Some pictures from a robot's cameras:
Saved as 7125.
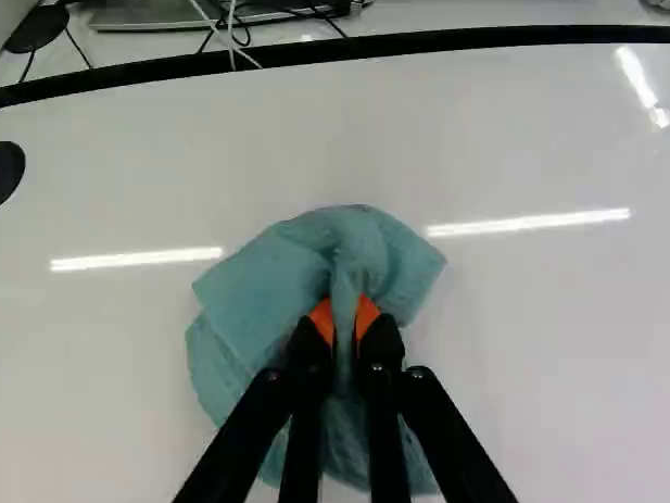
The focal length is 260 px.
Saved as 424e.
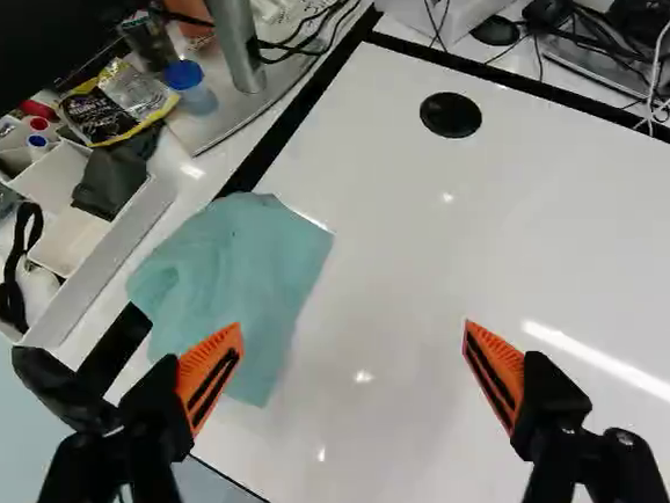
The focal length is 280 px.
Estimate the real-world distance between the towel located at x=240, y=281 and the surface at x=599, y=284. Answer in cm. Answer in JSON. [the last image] {"answer_cm": 37.0}
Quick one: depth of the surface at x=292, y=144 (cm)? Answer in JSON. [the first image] {"answer_cm": 25.9}
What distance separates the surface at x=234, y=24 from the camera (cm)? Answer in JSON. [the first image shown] {"answer_cm": 29.8}
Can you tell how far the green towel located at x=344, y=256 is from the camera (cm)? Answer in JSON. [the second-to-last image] {"answer_cm": 16.3}
